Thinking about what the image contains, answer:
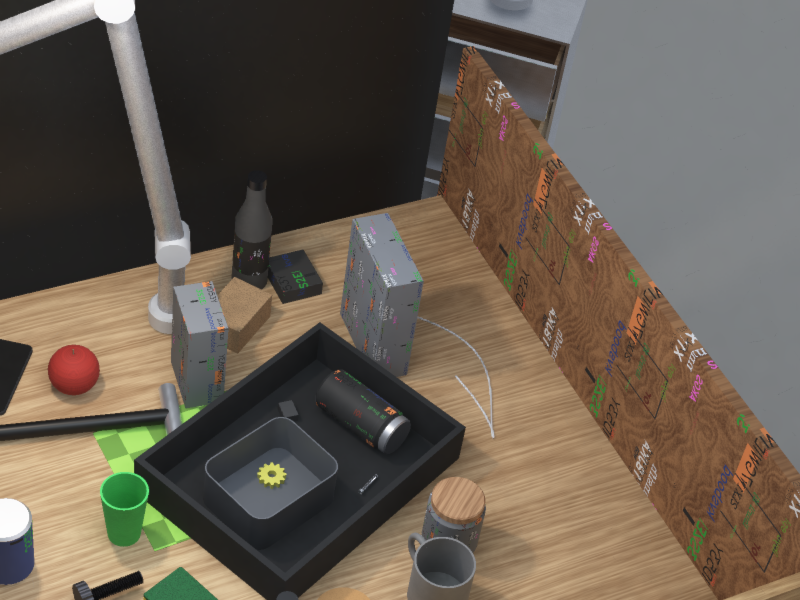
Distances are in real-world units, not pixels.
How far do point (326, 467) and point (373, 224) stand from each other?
39.5 cm

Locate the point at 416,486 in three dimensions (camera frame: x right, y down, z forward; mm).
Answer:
(25, 279, 2641)

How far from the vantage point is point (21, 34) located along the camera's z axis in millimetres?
2409

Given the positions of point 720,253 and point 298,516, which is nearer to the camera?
point 298,516

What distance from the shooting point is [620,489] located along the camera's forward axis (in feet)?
8.915

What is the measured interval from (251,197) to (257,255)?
0.376ft

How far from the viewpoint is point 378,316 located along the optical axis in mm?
2722

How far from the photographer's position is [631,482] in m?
2.730

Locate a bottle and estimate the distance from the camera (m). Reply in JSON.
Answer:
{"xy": [253, 234], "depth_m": 2.825}

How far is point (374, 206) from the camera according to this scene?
127.33 inches

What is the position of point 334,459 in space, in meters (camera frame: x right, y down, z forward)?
(-0.096, 0.235, 2.594)

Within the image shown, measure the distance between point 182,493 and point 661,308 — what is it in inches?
29.06

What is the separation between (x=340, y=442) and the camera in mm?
2713

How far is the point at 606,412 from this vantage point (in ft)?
9.086

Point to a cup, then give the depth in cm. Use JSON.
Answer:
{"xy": [124, 507], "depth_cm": 254.7}

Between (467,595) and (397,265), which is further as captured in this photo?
(397,265)

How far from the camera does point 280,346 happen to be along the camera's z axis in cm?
284.3

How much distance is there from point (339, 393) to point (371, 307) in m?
0.148

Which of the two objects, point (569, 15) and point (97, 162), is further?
point (569, 15)
